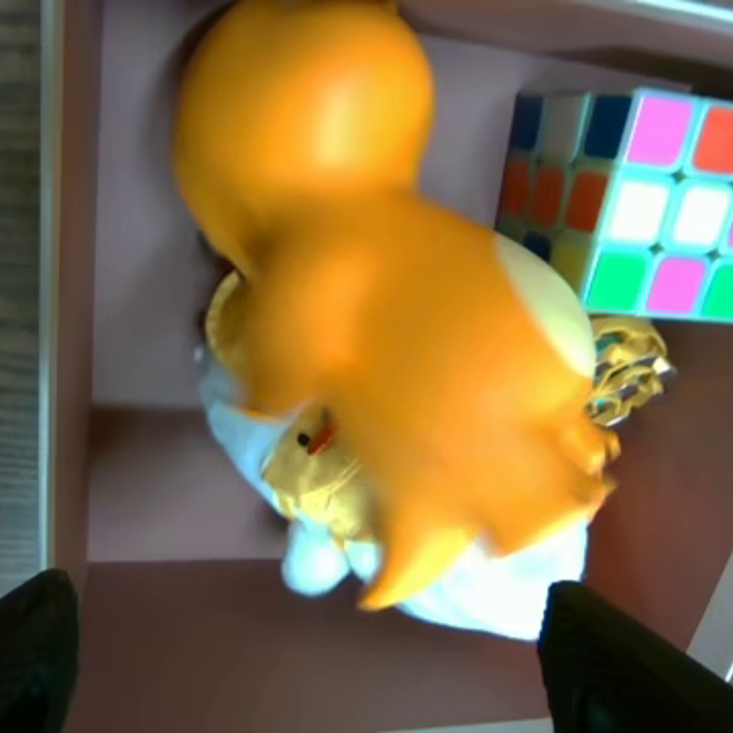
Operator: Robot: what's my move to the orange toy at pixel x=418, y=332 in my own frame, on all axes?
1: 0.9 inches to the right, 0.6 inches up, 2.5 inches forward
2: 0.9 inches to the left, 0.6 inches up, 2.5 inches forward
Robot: 1: 0.9 inches to the right, 0.6 inches up, 2.5 inches forward
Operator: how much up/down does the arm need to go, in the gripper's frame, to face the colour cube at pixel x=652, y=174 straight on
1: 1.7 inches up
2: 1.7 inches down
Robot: 1: 1.7 inches up
